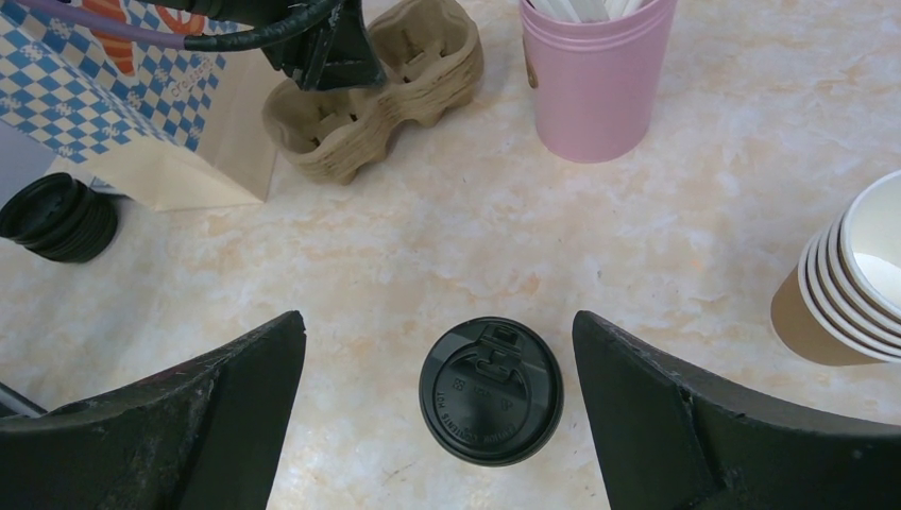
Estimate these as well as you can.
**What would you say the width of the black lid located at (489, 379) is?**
About 3.5 inches, judging by the image.

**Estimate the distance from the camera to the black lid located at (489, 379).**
The camera is 11.0 inches from the black lid located at (489, 379).

